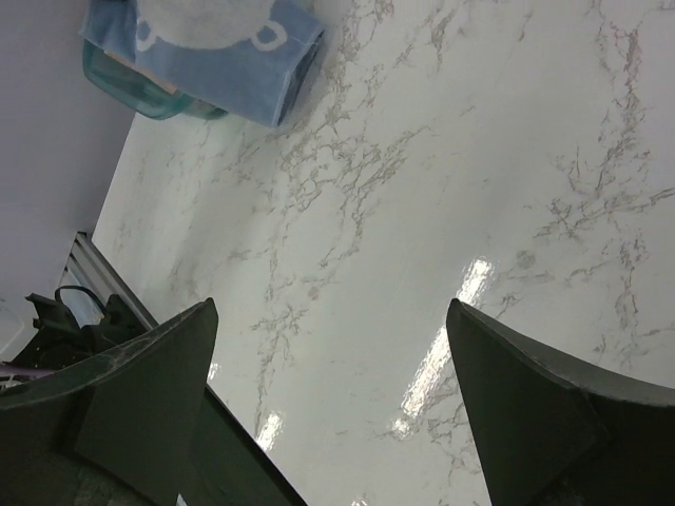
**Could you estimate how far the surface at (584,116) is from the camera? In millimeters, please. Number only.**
278

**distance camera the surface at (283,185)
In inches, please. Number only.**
18

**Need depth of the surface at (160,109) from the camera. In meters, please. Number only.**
0.46

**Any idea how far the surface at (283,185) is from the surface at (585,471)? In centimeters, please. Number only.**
41

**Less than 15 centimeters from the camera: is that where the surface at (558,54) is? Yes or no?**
No

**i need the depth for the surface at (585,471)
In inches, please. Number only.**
3

